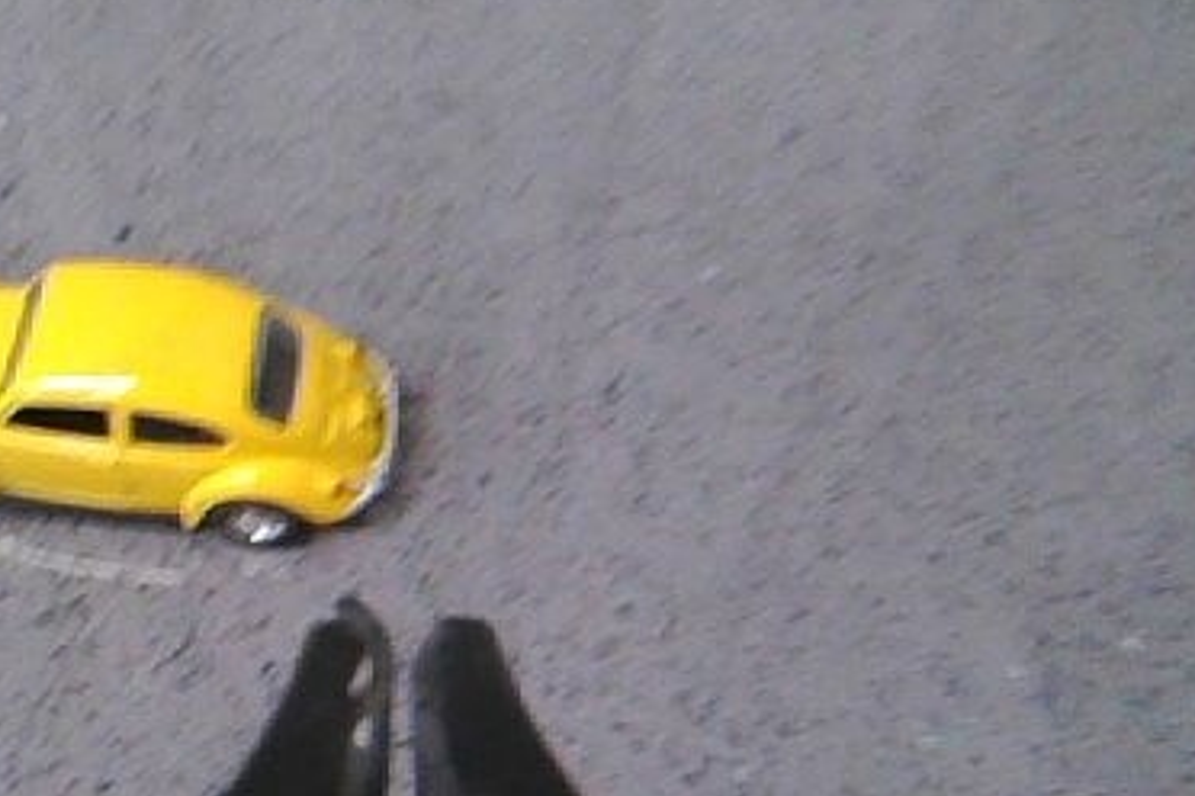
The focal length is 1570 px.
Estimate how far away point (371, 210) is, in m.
0.374
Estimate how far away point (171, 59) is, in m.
0.406
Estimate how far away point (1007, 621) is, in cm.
30.8
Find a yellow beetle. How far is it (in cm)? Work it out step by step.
Pixel: (142, 386)
Edges: (104, 507), (129, 264)
Apparent span = √((129 - 104)² + (507 - 264)²) = 244 px
Real span ≈ 4.8 cm
Depth = focal length × real span / apparent span = 1570 × 4.8 / 244 = 30.9 cm
